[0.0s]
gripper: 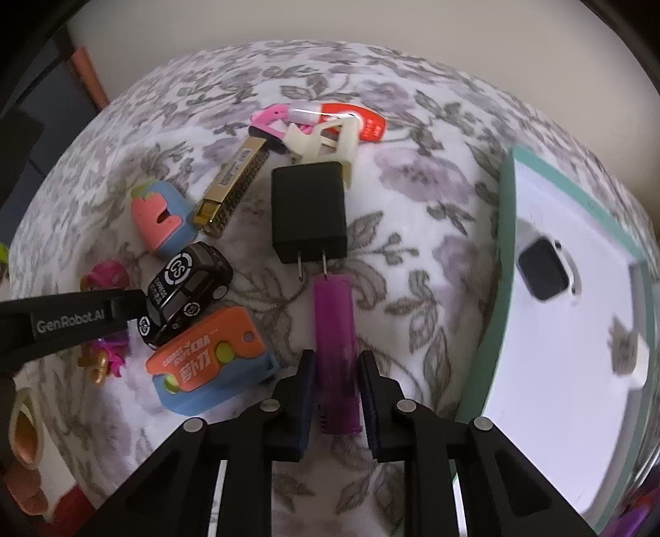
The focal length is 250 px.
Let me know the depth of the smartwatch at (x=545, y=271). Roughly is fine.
It's roughly 116 millimetres from the lens.
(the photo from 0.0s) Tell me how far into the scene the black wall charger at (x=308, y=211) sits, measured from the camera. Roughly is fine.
Somewhere near 125 millimetres.
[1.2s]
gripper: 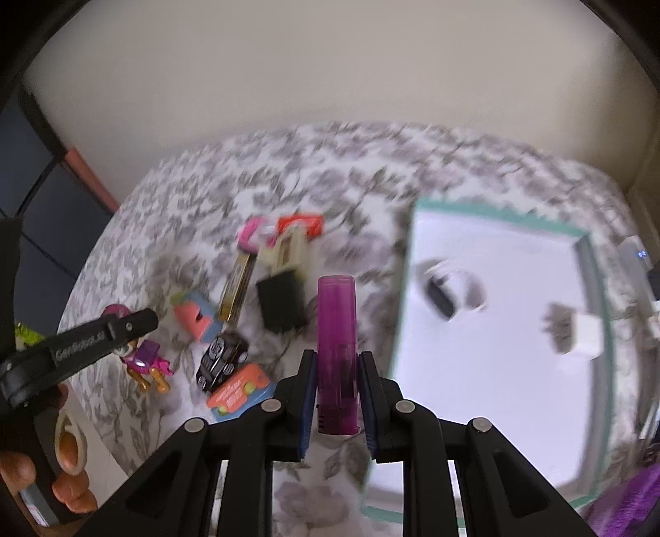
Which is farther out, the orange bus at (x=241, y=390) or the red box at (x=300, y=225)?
The red box, it's more distant.
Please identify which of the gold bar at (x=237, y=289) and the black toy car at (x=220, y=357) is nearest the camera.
The black toy car is in front.
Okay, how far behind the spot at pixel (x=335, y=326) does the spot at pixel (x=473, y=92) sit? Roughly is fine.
It's 165 millimetres farther away.
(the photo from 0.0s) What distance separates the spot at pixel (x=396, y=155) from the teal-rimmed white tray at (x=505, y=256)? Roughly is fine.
They're about 112 millimetres apart.
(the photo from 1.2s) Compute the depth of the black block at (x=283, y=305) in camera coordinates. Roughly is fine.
The camera is 231 millimetres from the black block at (x=283, y=305).
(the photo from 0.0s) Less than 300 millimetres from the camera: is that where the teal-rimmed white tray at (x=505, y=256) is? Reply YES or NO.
YES
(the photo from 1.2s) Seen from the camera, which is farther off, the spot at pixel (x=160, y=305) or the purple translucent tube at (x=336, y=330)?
The spot at pixel (x=160, y=305) is the farther one.
